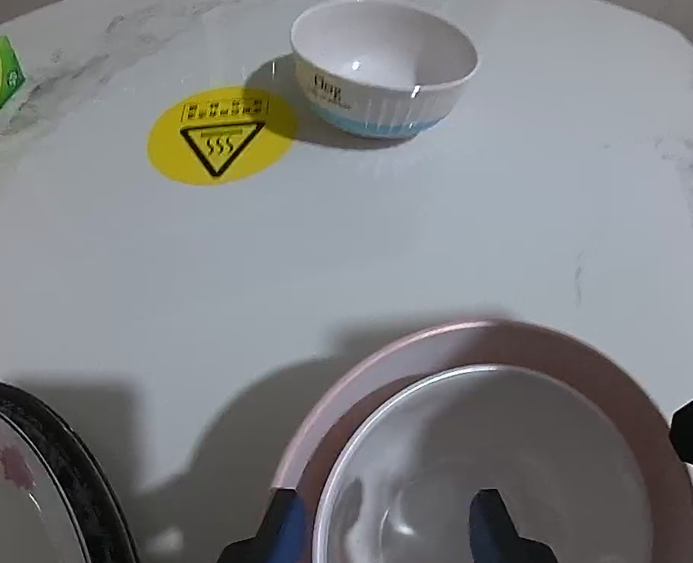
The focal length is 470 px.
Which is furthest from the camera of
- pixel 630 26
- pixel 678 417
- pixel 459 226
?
pixel 630 26

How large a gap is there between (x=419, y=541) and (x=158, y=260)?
0.191 meters

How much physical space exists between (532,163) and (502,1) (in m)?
0.291

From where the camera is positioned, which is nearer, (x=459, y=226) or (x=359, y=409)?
(x=359, y=409)

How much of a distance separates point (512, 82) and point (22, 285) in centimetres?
39.0

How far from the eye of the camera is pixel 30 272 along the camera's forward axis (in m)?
0.235

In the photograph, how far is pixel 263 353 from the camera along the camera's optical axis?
0.223 m

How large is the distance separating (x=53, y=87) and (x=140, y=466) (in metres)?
0.328

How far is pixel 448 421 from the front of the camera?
14.9 centimetres

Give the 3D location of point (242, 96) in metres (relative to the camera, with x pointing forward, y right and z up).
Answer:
(0.316, -0.075, 0.135)

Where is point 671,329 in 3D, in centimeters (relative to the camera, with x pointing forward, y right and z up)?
(25.7, 21.3, -2.2)

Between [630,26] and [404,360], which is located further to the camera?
[630,26]

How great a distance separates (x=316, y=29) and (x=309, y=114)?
0.199ft

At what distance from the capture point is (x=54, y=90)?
1.050 feet

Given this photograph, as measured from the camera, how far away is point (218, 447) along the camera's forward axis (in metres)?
0.198

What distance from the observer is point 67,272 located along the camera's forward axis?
236mm

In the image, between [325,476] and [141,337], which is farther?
[141,337]

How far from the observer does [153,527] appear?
0.579 feet

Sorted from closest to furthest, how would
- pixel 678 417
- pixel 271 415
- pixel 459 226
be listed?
1. pixel 678 417
2. pixel 271 415
3. pixel 459 226

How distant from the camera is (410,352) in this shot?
0.139 meters

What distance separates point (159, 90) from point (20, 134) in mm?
117

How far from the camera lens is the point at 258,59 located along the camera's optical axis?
1.119 feet

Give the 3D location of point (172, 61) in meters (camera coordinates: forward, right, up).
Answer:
(0.338, -0.142, 0.185)
